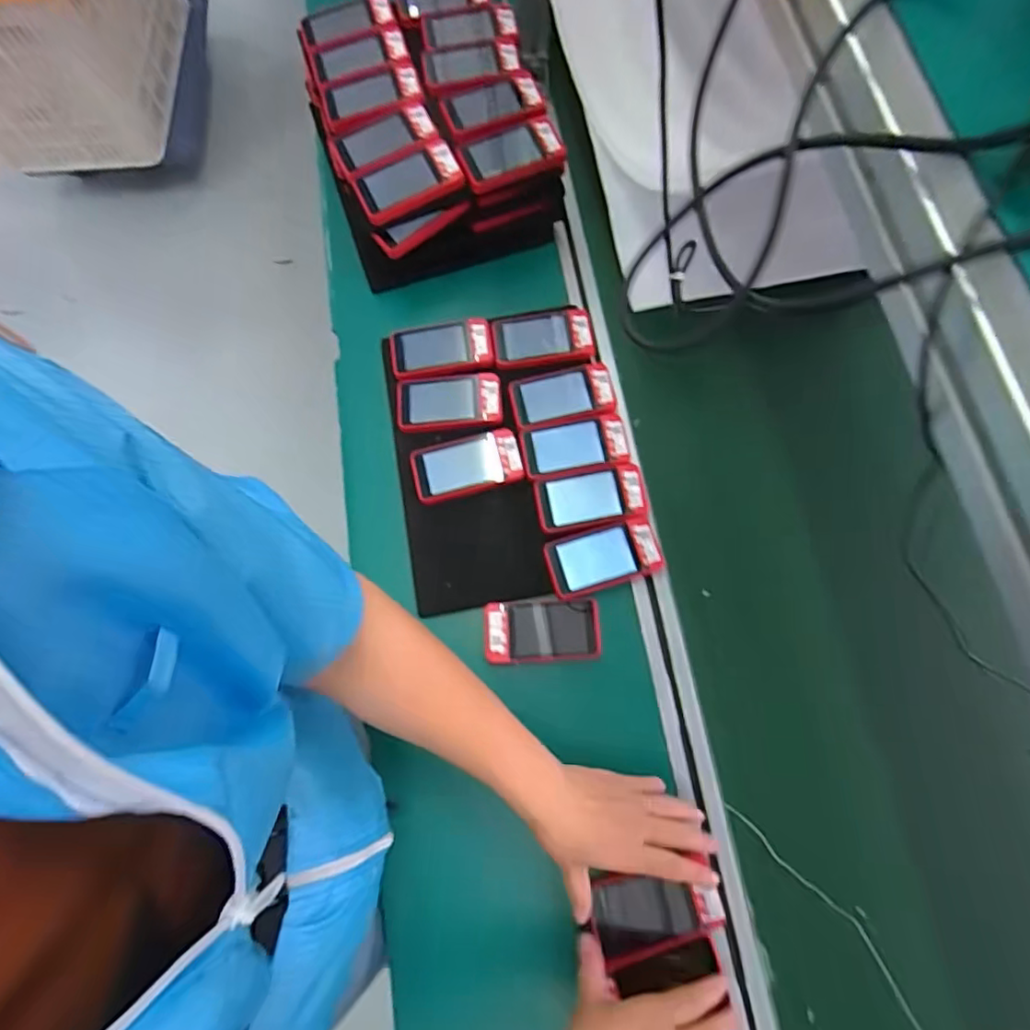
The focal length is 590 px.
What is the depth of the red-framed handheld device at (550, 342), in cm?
71.8
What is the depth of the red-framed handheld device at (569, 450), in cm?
67.4
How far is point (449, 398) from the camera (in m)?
0.680
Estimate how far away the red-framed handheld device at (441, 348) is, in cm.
71.0
